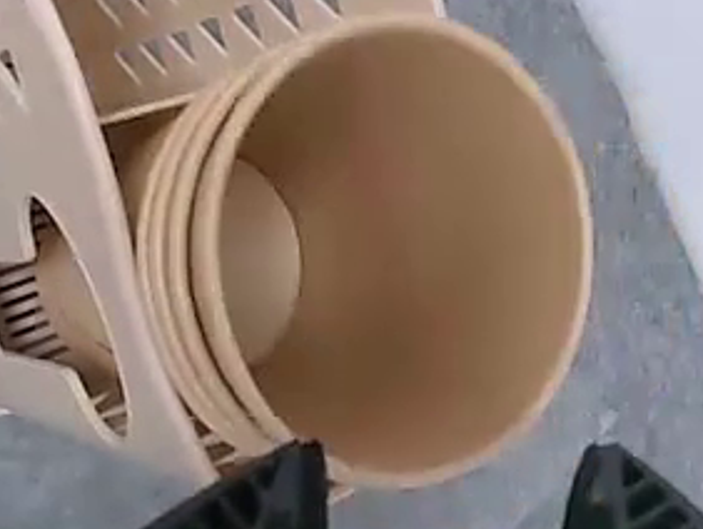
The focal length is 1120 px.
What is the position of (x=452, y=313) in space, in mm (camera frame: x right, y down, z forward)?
(20, 10, 227)

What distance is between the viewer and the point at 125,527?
1.163 feet

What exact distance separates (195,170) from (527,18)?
0.312 meters

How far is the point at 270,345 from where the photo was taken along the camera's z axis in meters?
0.263

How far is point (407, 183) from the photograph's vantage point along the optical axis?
0.229m

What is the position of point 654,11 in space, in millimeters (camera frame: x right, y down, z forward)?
(121, -101, 445)

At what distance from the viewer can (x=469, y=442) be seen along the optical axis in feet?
0.662

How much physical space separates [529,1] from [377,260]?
0.249m

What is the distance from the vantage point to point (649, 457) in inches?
19.88

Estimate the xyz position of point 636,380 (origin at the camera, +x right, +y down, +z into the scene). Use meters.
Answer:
(0.129, 0.052, 0.501)

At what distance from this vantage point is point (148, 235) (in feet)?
0.590

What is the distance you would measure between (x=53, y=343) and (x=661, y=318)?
0.336 meters

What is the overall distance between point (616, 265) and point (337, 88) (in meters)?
0.308

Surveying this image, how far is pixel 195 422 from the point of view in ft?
0.644

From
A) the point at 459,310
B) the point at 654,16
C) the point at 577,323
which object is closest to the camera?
the point at 577,323

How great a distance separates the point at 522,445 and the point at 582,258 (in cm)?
27.1

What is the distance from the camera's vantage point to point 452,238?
22.6 centimetres

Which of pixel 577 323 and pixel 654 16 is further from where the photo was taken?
pixel 654 16

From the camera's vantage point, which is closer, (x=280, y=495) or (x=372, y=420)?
(x=280, y=495)

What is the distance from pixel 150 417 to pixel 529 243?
0.076 meters

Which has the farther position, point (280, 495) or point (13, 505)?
point (13, 505)

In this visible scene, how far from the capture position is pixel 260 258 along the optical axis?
261mm

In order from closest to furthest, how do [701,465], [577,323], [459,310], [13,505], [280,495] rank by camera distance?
[280,495] → [577,323] → [459,310] → [13,505] → [701,465]
